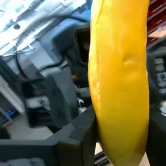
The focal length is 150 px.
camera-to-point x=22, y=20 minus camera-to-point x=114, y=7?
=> 153.1 in
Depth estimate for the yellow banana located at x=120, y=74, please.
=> 2.8 in
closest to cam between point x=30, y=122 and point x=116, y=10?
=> point x=116, y=10
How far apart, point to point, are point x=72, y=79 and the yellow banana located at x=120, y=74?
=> 3.3 in
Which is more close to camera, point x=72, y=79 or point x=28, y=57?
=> point x=72, y=79
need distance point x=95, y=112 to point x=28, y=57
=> 209.5 in
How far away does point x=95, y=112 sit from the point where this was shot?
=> 3.3 in
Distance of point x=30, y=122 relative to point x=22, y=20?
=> 171.4 in
